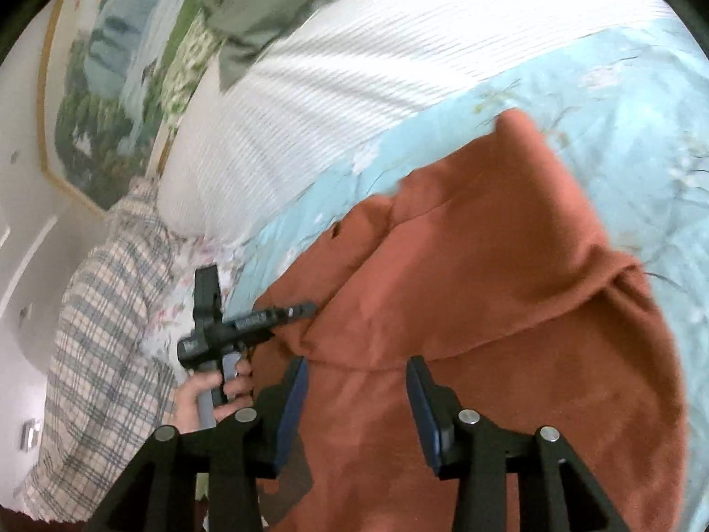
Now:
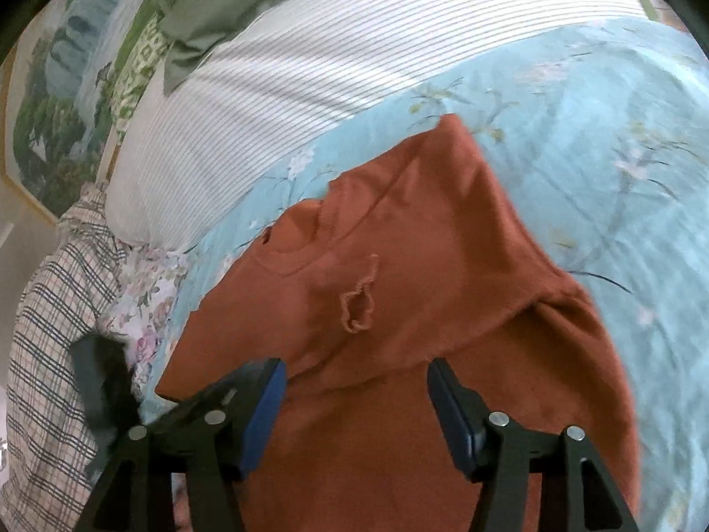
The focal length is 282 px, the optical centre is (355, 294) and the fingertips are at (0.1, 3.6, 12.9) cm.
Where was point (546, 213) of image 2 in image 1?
[612, 218]
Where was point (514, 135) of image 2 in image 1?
[578, 140]
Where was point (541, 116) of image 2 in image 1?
[601, 122]
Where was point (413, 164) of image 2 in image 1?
[483, 163]
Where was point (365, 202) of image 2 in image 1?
[436, 198]
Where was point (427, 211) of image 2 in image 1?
[496, 207]
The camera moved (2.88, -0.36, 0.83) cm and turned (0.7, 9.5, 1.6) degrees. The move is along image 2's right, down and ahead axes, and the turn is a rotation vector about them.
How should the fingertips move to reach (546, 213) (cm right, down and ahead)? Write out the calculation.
In image 1: (612, 218)
Lens distortion: too large to triangulate
Depth ≈ 15.4 cm
Right of the camera ≈ 13.1 cm
Down from the camera ≈ -5.5 cm
Offset = (right, down, depth) − fingertips = (13.1, -5.5, 15.4) − (0.1, 3.6, 12.9) = (13.0, -9.1, 2.5) cm
Between the fingers? no
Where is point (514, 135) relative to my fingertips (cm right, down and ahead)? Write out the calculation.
In image 1: (578, 140)
Lens distortion: too large to triangulate
Depth ≈ 19.0 cm
Right of the camera ≈ 14.0 cm
Down from the camera ≈ -14.0 cm
Offset = (right, down, depth) − fingertips = (14.0, -14.0, 19.0) − (0.1, 3.6, 12.9) = (13.9, -17.6, 6.1) cm
Between the fingers? no
